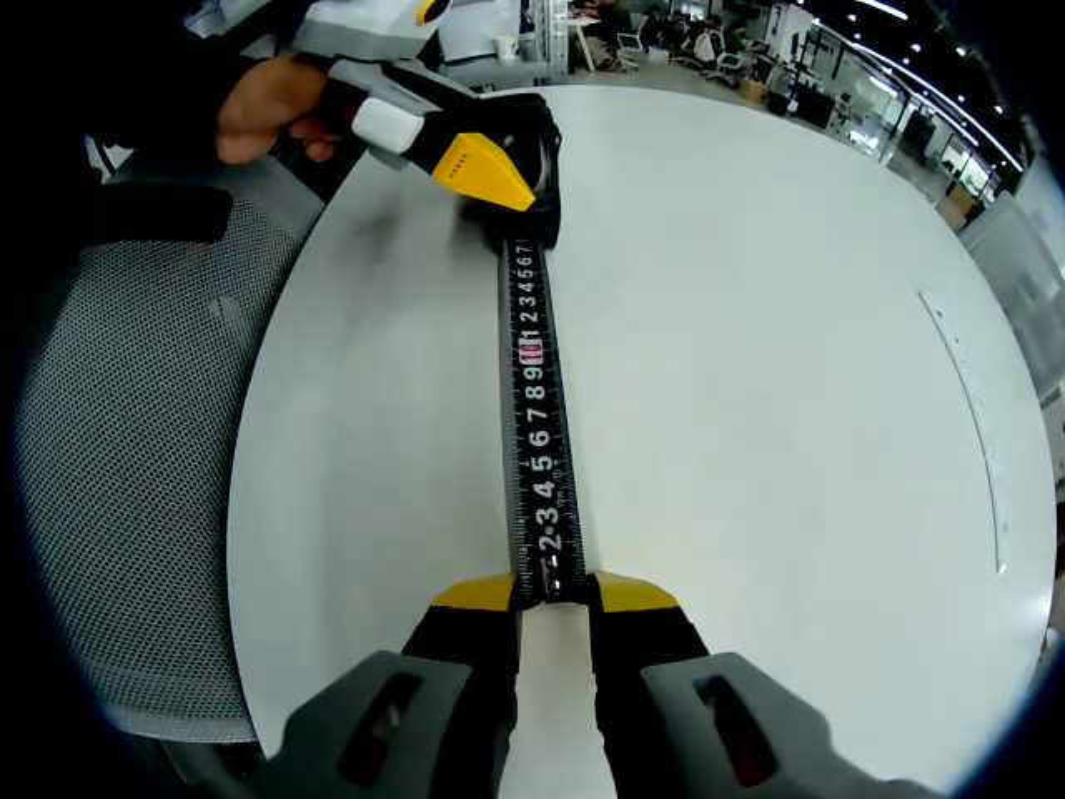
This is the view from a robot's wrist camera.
The black tape measure located at [541, 486] sits 12.7 centimetres from the camera.
The width across the black tape measure located at [541, 486] works out to 2.3 centimetres.
